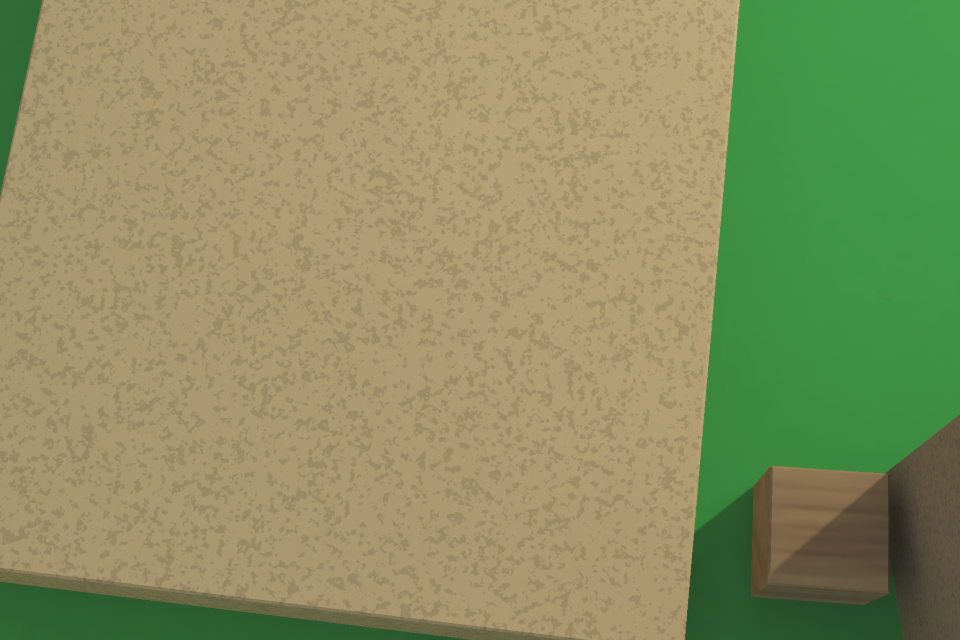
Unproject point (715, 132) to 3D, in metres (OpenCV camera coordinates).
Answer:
(0.073, -0.058, 0.499)

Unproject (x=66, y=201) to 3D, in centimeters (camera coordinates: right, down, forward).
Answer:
(-12.8, -3.7, 49.6)

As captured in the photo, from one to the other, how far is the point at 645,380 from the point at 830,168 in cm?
11.7

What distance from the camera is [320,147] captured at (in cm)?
49.9

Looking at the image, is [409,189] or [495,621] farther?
[409,189]

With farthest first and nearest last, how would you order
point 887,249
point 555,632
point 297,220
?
1. point 887,249
2. point 297,220
3. point 555,632

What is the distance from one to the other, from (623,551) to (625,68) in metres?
0.152

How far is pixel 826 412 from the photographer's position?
0.518 m

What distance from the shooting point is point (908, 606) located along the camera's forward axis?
48.8 centimetres

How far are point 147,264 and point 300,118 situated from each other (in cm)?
6.6

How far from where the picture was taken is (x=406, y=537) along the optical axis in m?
0.466

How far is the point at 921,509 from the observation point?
46.4 cm

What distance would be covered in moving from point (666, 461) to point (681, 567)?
0.031 metres

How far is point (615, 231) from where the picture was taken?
0.490m

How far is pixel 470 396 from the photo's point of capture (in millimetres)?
477

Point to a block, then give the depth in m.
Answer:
[821, 535], 0.472 m

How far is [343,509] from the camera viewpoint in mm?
468

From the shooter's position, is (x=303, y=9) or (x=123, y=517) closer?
(x=123, y=517)
